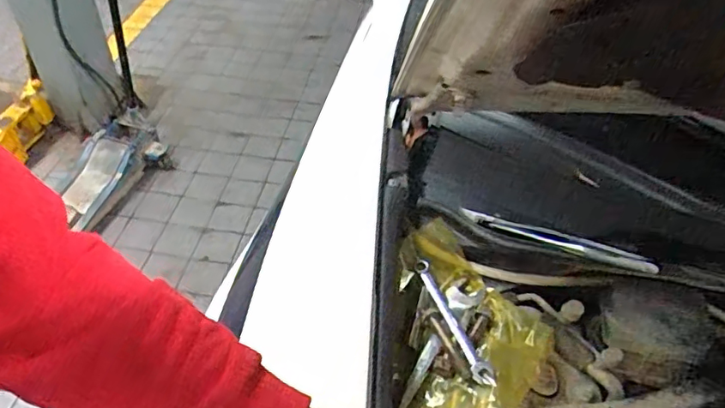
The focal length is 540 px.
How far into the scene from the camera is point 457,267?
61.9 cm

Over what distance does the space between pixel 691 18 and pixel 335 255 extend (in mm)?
1382

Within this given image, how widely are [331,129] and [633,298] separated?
97.6 centimetres

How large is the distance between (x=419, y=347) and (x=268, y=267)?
1.254 m

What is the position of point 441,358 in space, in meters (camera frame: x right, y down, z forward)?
(0.076, 0.152, 0.523)

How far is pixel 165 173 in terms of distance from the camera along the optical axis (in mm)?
2372

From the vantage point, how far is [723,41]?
385 mm

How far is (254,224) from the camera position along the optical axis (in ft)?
7.095

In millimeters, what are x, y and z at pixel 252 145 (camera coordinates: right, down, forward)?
(-514, -266, 2536)

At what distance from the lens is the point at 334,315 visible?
5.489 ft

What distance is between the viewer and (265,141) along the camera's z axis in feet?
8.378

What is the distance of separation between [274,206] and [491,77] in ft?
6.001

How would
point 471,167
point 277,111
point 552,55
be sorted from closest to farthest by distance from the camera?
point 552,55 < point 471,167 < point 277,111

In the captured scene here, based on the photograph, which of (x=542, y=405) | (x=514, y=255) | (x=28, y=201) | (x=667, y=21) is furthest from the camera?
(x=514, y=255)

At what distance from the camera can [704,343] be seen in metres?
0.563

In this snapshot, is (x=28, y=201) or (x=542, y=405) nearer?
(x=28, y=201)

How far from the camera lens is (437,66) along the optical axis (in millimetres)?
513

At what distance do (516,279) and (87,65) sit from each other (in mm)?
2284

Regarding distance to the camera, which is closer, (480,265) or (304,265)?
(480,265)

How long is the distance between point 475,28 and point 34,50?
94.12 inches

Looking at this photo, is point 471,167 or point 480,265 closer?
point 480,265

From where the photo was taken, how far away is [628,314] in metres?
0.606

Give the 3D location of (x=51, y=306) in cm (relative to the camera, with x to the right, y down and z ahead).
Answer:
(-18.1, 6.0, 30.3)
